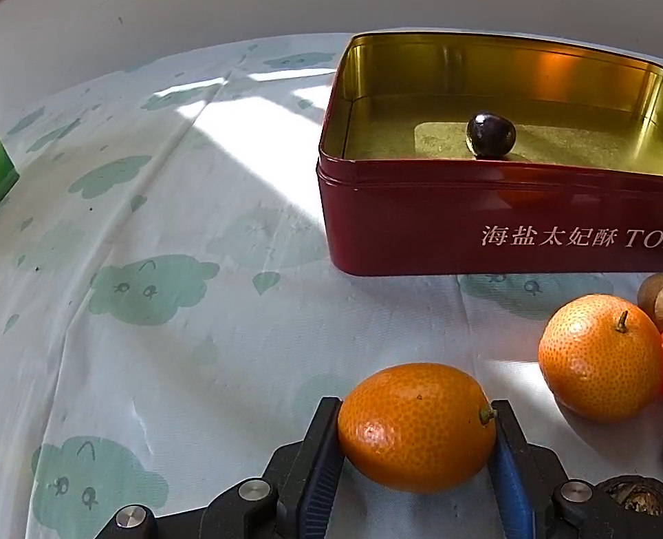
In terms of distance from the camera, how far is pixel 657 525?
5.0cm

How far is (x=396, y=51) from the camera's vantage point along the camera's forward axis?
260 millimetres

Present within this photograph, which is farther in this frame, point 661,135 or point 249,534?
point 661,135

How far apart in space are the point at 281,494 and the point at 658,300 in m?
0.14

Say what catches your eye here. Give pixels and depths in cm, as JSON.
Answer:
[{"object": "glossy red tin", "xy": [549, 234], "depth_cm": 14.2}, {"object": "smooth oval orange", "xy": [417, 428], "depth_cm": 8.8}]

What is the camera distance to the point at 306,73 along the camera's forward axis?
13.57 inches

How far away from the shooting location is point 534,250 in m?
0.15

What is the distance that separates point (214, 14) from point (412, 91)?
1.395 feet

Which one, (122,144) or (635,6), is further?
(635,6)

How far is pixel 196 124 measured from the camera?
29.7 centimetres

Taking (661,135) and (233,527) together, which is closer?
(233,527)

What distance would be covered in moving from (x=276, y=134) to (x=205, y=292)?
133 mm

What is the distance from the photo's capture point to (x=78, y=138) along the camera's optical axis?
33.7cm

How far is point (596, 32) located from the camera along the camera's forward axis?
18.13 inches

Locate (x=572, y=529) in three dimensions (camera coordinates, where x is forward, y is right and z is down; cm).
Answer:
(5.5, 4.1, 4.6)

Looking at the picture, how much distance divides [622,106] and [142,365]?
0.35 m

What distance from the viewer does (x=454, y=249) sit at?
0.500 feet

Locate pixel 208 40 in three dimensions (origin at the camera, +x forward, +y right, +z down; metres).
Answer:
(0.557, -0.201, -0.344)
